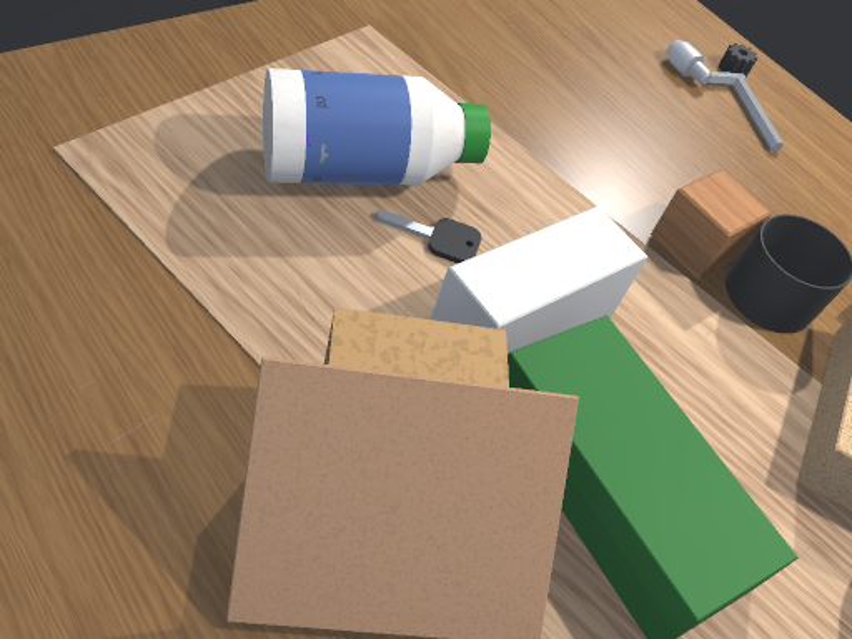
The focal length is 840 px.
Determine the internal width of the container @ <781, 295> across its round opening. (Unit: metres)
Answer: 0.047
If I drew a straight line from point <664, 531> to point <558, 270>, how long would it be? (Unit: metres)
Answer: 0.115
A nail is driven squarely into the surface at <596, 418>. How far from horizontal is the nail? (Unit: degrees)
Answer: 90
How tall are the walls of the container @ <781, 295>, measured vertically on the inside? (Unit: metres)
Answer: 0.033
